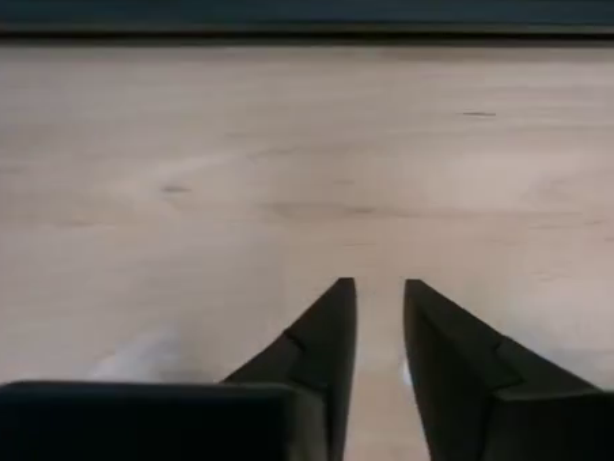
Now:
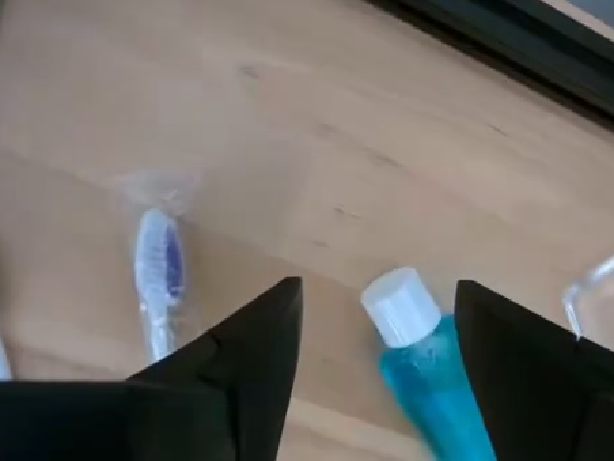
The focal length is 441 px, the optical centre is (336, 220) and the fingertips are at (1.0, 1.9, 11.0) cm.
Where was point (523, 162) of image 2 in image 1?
[526, 136]
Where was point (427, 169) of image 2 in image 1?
[416, 197]
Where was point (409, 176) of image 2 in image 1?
[399, 214]
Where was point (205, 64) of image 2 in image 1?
[118, 203]
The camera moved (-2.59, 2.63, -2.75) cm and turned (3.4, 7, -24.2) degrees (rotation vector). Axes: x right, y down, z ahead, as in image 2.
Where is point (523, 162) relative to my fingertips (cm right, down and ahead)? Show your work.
Match in image 1: (526, 136)
Lens distortion: small
Corrected for the turn = (526, 136) rotated by (-3.4, -7, 24.2) degrees = (477, 235)
Disparity in y = 235 - 162 = 73 px
Pixels from centre = 235 - 220 = 15 px
Depth = (focal length × move down - pixels from centre × move ahead) / disparity = (441 × 2.63 - 15 × (-2.75)) / 73 = (1159.83 - (-41.25)) / 73 = 1201.08 / 73 = 16.5 cm
Right of the camera = (x - centre x) × depth / focal length = (523 - 336) × 16.5 / 441 = 7.0 cm
Down from the camera = (y - centre y) × depth / focal length = (162 - 220) × 16.5 / 441 = -2.2 cm
From the fingertips = (right, down, depth) - fingertips = (7.0, -2.2, 16.5) - (1.0, 1.9, 11.0) = (6.0, -4.1, 5.5) cm
Is that point where the fingertips would close? no
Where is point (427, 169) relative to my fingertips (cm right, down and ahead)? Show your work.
Match in image 1: (416, 197)
Lens distortion: small
Corrected for the turn = (416, 197) rotated by (-3.4, -7, 24.2) degrees = (360, 246)
Disparity in y = 246 - 169 = 77 px
Pixels from centre = 246 - 220 = 26 px
Depth = (focal length × move down - pixels from centre × move ahead) / disparity = (441 × 2.63 - 26 × (-2.75)) / 77 = (1159.83 - (-71.5)) / 77 = 1231.33 / 77 = 16.0 cm
Right of the camera = (x - centre x) × depth / focal length = (427 - 336) × 16.0 / 441 = 3.3 cm
Down from the camera = (y - centre y) × depth / focal length = (169 - 220) × 16.0 / 441 = -1.9 cm
From the fingertips = (right, down, depth) - fingertips = (3.3, -1.9, 16.0) - (1.0, 1.9, 11.0) = (2.3, -3.8, 5.0) cm
Is that point where the fingertips would close? no
